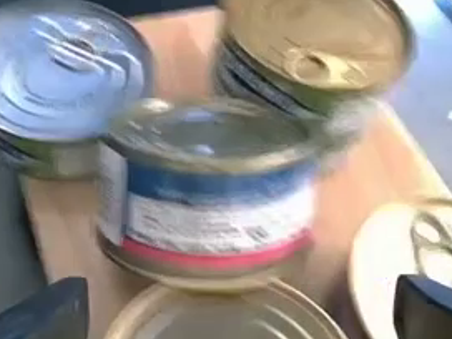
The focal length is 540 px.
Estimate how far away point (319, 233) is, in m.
0.256
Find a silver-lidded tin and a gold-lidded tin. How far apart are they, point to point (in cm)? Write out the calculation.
Silver-lidded tin: at (52, 72), depth ≈ 24.0 cm
Gold-lidded tin: at (311, 29), depth ≈ 23.2 cm
Offset in the image plane ≈ 11.5 cm
Depth offset = 24.0 − 23.2 = 0.8 cm
Distance = √(offset in the image plane² + depth offset²) = √(11.5² + 0.8²) = 11.5 cm
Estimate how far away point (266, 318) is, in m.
0.180
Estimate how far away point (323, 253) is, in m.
0.251
